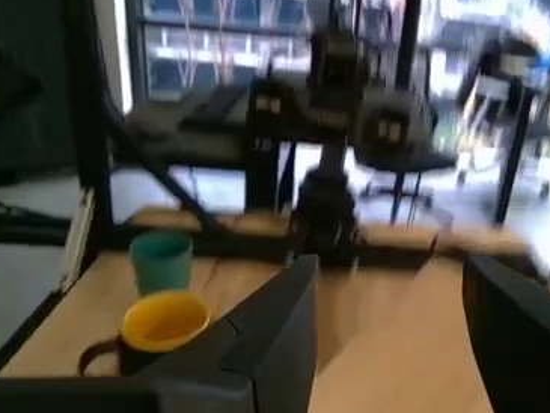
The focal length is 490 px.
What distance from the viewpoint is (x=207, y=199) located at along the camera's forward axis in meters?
1.156

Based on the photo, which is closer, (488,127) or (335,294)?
(335,294)

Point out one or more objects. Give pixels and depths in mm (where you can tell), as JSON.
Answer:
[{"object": "green cup", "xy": [161, 258]}, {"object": "mug", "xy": [166, 324], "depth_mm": 561}]

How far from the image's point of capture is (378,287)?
0.776 m

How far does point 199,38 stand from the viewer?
3.806 m

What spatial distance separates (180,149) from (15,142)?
242.9 centimetres

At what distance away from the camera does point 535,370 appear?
0.225 feet

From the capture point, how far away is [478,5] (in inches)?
136.49

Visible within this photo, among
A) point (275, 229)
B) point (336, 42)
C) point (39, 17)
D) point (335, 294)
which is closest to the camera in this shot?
point (336, 42)

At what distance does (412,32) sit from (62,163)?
2585 mm

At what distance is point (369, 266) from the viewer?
829 millimetres

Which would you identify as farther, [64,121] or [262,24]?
[262,24]

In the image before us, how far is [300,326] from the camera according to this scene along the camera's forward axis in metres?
0.080

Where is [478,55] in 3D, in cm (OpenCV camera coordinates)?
(154.7, -115.6, 350.4)

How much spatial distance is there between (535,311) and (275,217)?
91.6cm

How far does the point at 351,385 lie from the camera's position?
40.3cm

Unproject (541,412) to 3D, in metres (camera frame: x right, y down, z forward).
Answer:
(0.039, 0.031, 0.068)

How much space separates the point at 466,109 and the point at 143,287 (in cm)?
339.8
